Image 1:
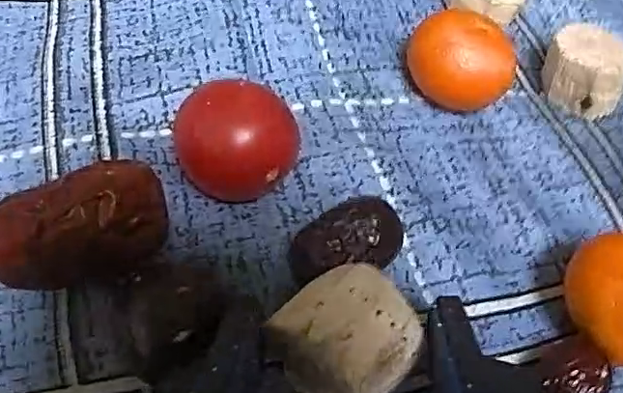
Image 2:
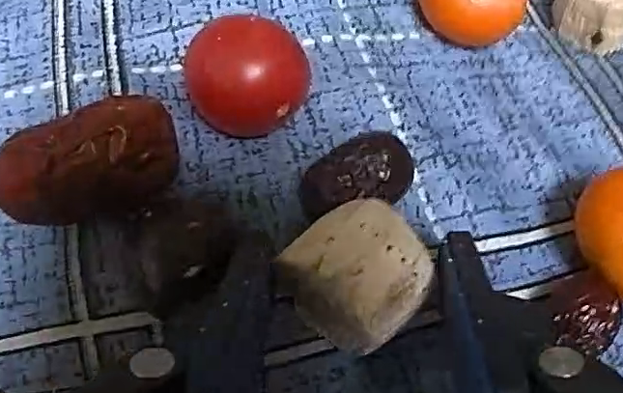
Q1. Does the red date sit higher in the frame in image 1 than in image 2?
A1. no

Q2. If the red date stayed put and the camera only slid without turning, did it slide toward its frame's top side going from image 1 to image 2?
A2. no

